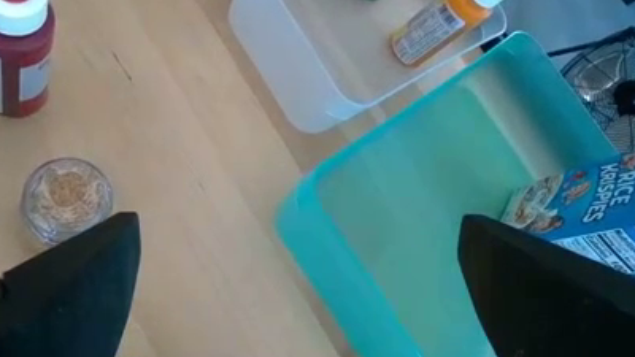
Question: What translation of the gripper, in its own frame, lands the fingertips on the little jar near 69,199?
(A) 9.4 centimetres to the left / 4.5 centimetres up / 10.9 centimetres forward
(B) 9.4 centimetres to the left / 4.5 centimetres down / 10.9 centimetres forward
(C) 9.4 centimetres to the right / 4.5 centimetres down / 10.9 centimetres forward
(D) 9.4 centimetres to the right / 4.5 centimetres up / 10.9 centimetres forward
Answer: (B) 9.4 centimetres to the left / 4.5 centimetres down / 10.9 centimetres forward

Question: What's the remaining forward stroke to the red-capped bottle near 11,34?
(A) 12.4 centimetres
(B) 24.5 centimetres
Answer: (A) 12.4 centimetres

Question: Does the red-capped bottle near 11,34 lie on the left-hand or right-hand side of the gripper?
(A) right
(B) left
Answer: (B) left

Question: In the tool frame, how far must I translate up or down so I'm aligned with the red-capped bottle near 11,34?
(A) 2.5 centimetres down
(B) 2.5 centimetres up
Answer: (B) 2.5 centimetres up

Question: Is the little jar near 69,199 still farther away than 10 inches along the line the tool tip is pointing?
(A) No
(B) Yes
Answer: (A) No

